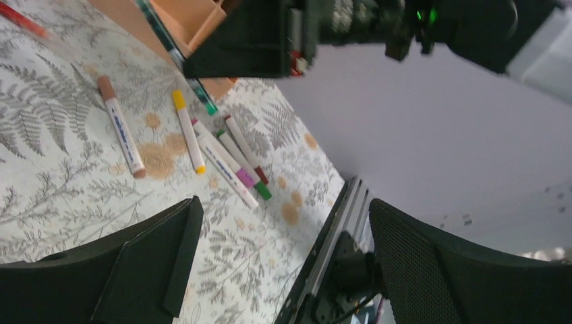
- Along the tool's pointing axis, how far past the tip is the yellow-capped marker at (197, 160), in centimetres? Number only.
= 15.4
- How far left or right should I steer the arm to line up with the yellow-capped marker at (197, 160), in centimetres? Number only. Use signs: + is right.
= -11.0
